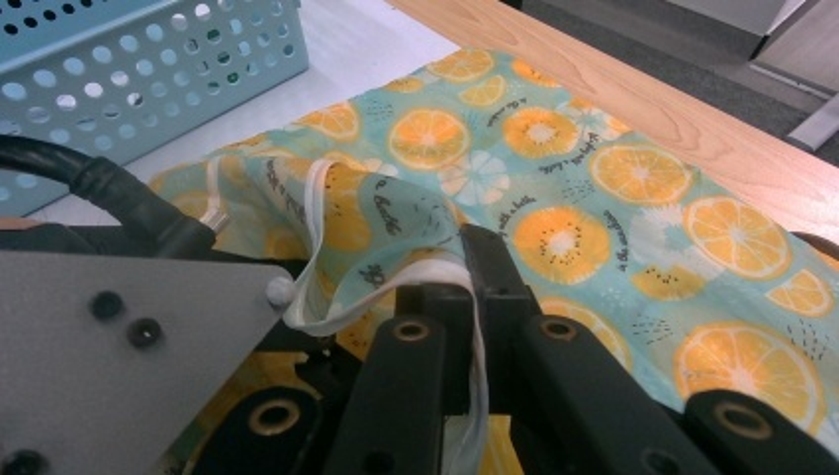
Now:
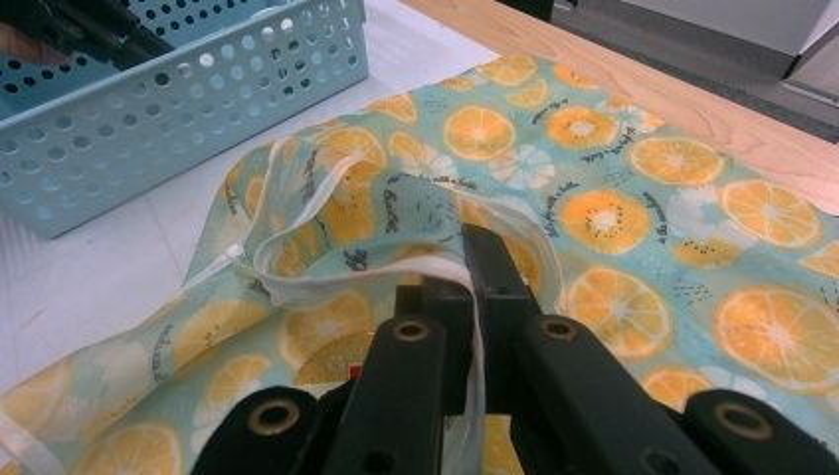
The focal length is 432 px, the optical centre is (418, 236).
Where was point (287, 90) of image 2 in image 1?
[212, 85]
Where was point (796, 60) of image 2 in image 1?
[764, 40]
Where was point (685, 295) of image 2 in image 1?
[644, 333]
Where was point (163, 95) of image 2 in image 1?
[47, 97]
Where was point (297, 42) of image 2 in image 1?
[218, 31]
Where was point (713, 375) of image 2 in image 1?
hidden
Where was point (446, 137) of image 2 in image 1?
[391, 145]
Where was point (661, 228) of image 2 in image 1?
[622, 253]
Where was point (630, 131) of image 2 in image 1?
[592, 138]
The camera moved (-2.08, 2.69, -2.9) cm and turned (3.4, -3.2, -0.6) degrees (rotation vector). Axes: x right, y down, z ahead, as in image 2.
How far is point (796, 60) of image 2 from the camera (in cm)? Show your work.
Same point in image 1: (764, 40)
Lens distortion: small
Corrected for the turn = (764, 40) rotated by (-3.4, 3.2, 0.6) degrees = (798, 65)
Disparity in y = 65 - 60 = 5 px, too small to triangulate
Depth by eye ≈ 125.3 cm
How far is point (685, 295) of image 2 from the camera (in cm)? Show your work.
Same point in image 1: (644, 333)
Lens distortion: small
Corrected for the turn = (644, 333) rotated by (-3.4, 3.2, 0.6) degrees = (678, 367)
Disparity in y = 367 - 295 = 72 px
Pixels from centre = 367 - 236 = 131 px
Depth = (focal length · move down - pixels from centre · move ahead) / disparity = (432 · 2.69 - 131 · (-2.9)) / 72 = (1162.08 - (-379.9)) / 72 = 1541.98 / 72 = 21.4 cm
